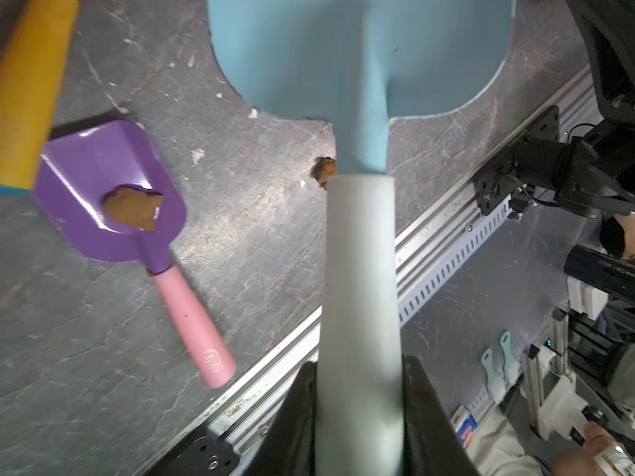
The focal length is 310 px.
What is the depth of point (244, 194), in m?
0.260
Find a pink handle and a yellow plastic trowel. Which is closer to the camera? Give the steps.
Pink handle: pixel (201, 338), depth ≈ 23.6 cm
Yellow plastic trowel: pixel (16, 109), depth ≈ 14.8 cm
Depths: 14.8 < 23.6
Closer to the camera: yellow plastic trowel
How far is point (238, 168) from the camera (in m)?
0.252
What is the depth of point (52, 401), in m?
0.227
